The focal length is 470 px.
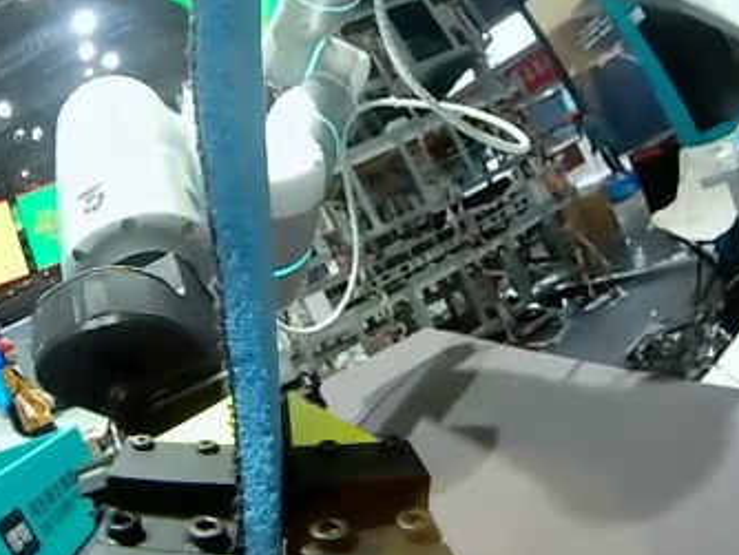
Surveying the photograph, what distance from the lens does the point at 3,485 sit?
1.163ft

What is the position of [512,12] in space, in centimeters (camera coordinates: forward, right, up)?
(573.2, 220.6, 367.2)

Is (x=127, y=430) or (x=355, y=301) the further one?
(x=355, y=301)

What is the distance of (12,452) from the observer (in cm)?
55.2

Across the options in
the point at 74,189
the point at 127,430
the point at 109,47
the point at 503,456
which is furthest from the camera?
the point at 109,47

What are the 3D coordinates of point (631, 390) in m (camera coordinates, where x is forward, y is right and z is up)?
(0.344, 0.224, -0.099)

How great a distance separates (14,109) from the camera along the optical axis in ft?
15.903

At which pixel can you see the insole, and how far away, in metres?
(235,208), 0.056 metres

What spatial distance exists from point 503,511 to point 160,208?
0.297 m

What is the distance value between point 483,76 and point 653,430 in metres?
2.654

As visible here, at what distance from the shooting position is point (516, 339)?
99.64 inches

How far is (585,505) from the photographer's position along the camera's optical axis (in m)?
0.251

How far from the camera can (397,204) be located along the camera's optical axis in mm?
2479

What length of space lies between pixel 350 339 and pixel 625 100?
13.763ft

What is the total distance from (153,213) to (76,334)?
4.11 inches

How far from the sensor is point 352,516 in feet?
0.245

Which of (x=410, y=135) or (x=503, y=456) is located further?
(x=410, y=135)

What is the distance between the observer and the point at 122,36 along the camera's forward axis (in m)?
4.990
